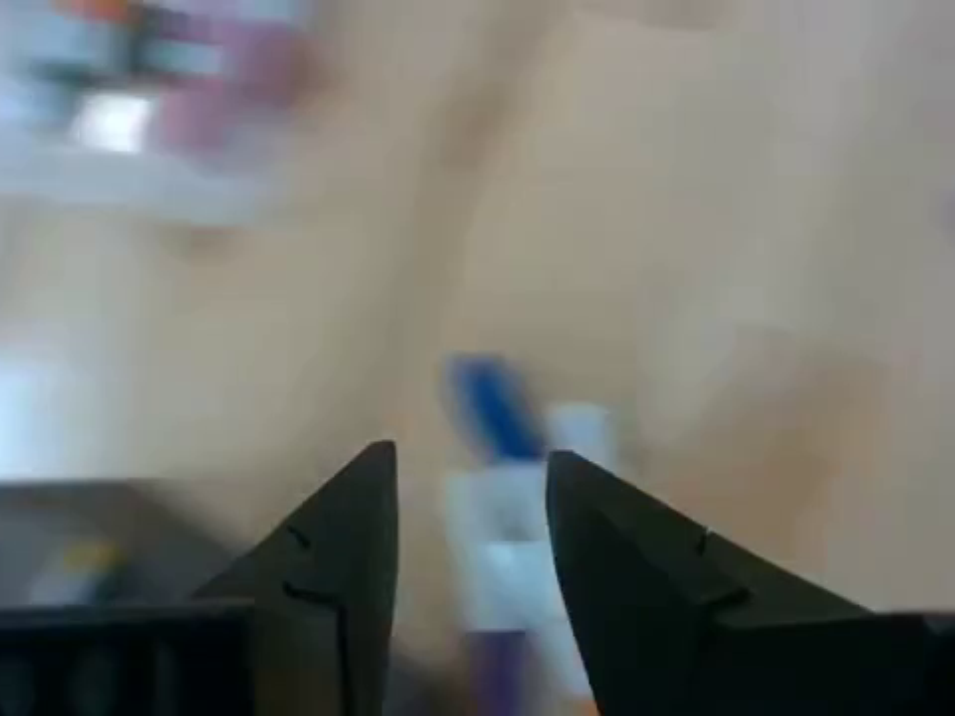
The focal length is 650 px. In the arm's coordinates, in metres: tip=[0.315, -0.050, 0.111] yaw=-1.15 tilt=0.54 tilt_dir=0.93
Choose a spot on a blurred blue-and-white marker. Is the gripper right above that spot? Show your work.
Blurred blue-and-white marker: at (498, 430)
Spot straight below the gripper: (543, 458)
Gap right in the image ≈ -0.014 m
Gap up in the image ≈ 0.010 m
Image right, in the arm's axes = (cos(yaw), sin(yaw)) = (cos(-1.15), sin(-1.15)) = (0.408, -0.913)
Image up, in the arm's axes = (-sin(yaw), cos(yaw)) = (0.913, 0.408)
Move = gap right × image right + gap up × image up = -0.014 × (0.408, -0.913) + 0.010 × (0.913, 0.408) = (0.003, 0.017) m
Target = tip + move = (0.315, -0.050) + (0.003, 0.017) = (0.318, -0.033) m
Length of the move = √(0.003² + 0.017²) = 0.017 m
Lined up (within 0.02 m)? 0.017 < 0.02, so yes
